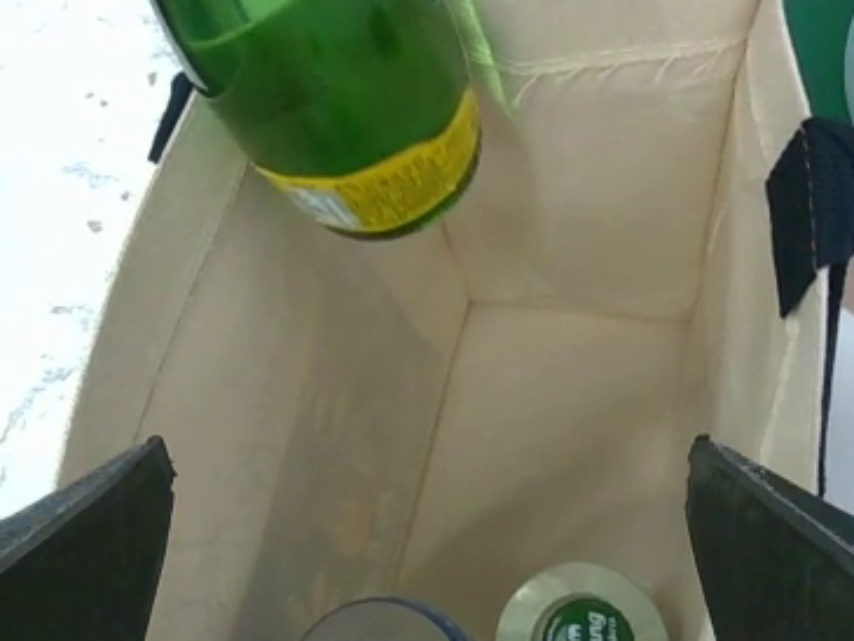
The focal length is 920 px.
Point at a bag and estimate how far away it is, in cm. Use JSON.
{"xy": [434, 415], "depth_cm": 46.5}
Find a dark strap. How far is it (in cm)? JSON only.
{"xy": [813, 190], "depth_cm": 21.1}
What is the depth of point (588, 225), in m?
0.36
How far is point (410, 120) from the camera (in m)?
0.24
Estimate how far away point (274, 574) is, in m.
0.32
